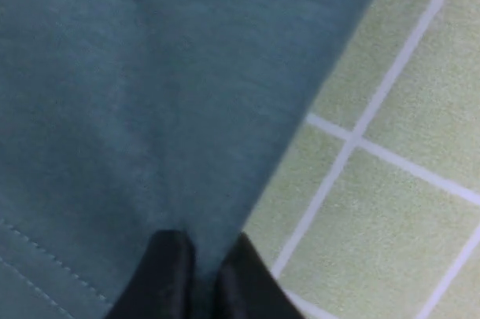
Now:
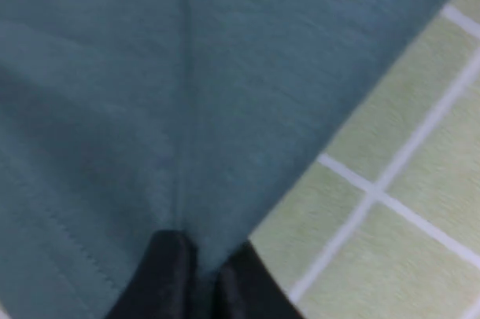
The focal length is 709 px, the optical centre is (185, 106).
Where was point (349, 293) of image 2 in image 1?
[343, 244]
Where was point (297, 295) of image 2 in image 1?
[287, 255]
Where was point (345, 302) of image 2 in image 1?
[340, 254]
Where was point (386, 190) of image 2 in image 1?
[365, 135]
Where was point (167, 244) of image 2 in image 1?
on the gripper
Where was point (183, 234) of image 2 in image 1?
on the gripper
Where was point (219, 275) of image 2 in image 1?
on the gripper
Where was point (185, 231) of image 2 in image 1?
on the gripper
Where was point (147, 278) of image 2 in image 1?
on the gripper
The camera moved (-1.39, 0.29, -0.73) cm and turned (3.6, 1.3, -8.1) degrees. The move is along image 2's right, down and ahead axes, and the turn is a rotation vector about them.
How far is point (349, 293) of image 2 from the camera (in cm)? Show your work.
Same point in image 1: (343, 244)
Lens distortion: small
Corrected for the turn = (343, 244) rotated by (-3.6, -1.3, 8.1) degrees = (304, 310)
Parallax in x = 304 - 349 = -45 px
Pixels from centre = 304 - 185 = 119 px
Depth = (focal length * move right - pixels from centre * move ahead) / parallax = (709 * (-1.39) - 119 * (-0.73)) / (-45) = (-985.51 - (-86.87)) / (-45) = -898.64 / (-45) = 20.0 cm
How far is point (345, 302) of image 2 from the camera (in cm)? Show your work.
Same point in image 1: (340, 254)
Lens distortion: small
Corrected for the turn = (340, 254) rotated by (-3.6, -1.3, 8.1) degrees = (300, 320)
Parallax in x = 300 - 345 = -45 px
Pixels from centre = 300 - 185 = 115 px
Depth = (focal length * move right - pixels from centre * move ahead) / parallax = (709 * (-1.39) - 115 * (-0.73)) / (-45) = (-985.51 - (-83.95)) / (-45) = -901.56 / (-45) = 20.0 cm
